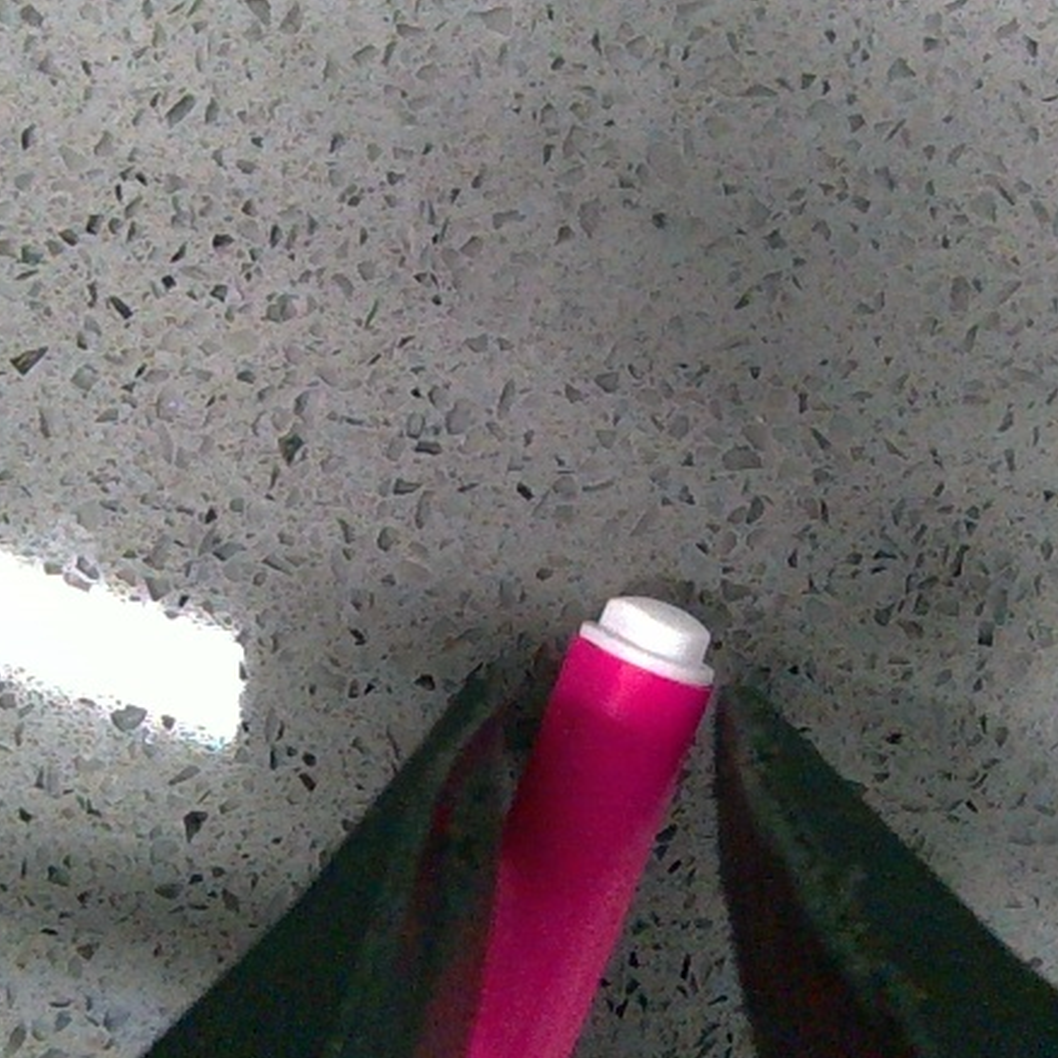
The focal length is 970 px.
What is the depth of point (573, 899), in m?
0.09
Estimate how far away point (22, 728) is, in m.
0.10
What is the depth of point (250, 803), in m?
0.10
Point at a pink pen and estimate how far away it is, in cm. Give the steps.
Pixel: (634, 684)
Edge pixels: (511, 813), (644, 863)
Apparent span = sqrt((644 - 511)^2 + (863 - 813)^2) = 142 px
Physical span ≈ 1.4 cm
Depth = focal length * physical span / apparent span = 970 * 1.4 / 142 = 9.6 cm
